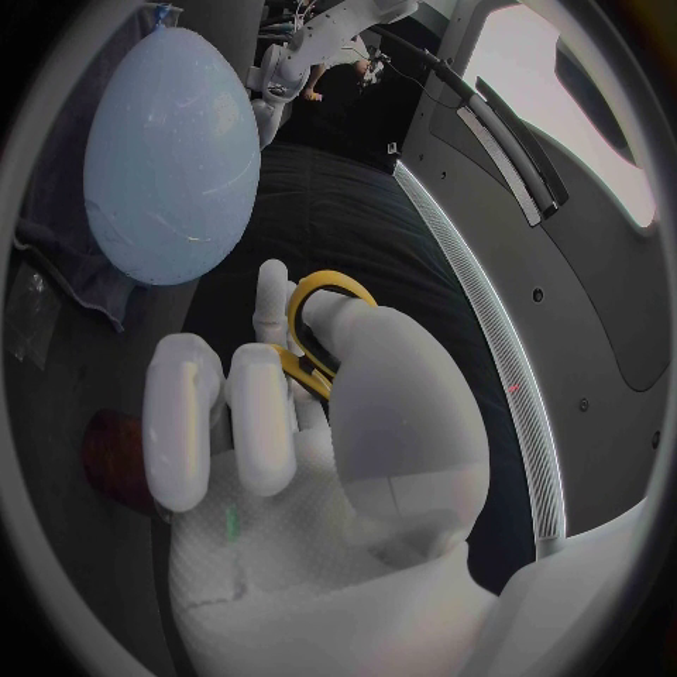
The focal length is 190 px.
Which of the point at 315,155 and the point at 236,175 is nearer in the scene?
the point at 236,175

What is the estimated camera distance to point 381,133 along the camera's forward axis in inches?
79.01

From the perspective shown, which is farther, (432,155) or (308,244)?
(432,155)

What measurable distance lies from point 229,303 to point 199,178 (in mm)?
686

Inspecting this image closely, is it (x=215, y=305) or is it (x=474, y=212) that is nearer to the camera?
(x=215, y=305)

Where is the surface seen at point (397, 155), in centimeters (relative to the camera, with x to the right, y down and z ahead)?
(93.4, -214.7, 222.2)

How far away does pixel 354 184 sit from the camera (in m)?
1.71

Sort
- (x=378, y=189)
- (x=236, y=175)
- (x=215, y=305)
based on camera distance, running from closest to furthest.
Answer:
1. (x=236, y=175)
2. (x=215, y=305)
3. (x=378, y=189)

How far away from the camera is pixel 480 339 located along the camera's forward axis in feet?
3.87

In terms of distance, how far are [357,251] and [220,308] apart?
0.81 m

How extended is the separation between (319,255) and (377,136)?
2282mm

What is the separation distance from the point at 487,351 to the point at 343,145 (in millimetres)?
2619

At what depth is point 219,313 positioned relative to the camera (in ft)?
2.16

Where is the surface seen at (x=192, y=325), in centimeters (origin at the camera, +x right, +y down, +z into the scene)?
(-53.4, -3.9, 60.4)

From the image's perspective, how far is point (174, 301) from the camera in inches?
10.88

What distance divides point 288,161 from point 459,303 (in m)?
1.93

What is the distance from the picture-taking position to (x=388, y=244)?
4.237 ft

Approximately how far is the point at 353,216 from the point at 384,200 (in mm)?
665

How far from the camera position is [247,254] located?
836mm

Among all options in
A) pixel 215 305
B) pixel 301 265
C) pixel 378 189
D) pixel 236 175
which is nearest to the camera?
pixel 236 175

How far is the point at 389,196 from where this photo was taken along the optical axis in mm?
1847

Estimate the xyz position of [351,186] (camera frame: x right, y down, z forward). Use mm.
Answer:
(180, -1185, 1639)

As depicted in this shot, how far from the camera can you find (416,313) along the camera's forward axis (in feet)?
3.44
